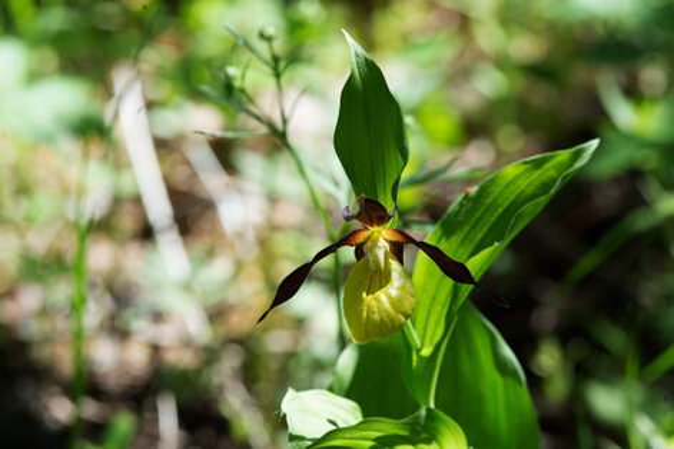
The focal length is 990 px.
Need depth of the yellow pouch lip @ (x=377, y=295) from the camera.
337 millimeters
Can you tell how far the maroon sepal @ (x=442, y=262) is from the camera?
337 millimeters
what is distance of the green leaf @ (x=481, y=249) to the camera
364 millimeters
what is distance of the yellow slipper-shaped flower @ (x=375, y=273) to the camera
346 millimeters
